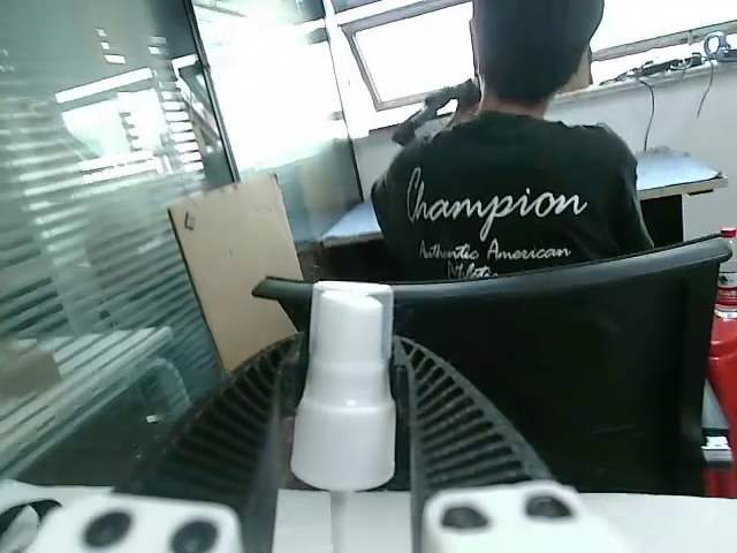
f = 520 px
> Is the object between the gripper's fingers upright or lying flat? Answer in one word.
Upright
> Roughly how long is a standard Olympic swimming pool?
50 metres
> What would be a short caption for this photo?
Gripper holding a white spray-top object
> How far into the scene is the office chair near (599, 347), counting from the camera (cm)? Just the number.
52.4
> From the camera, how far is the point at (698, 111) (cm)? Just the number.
175.1
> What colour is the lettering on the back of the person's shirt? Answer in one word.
White
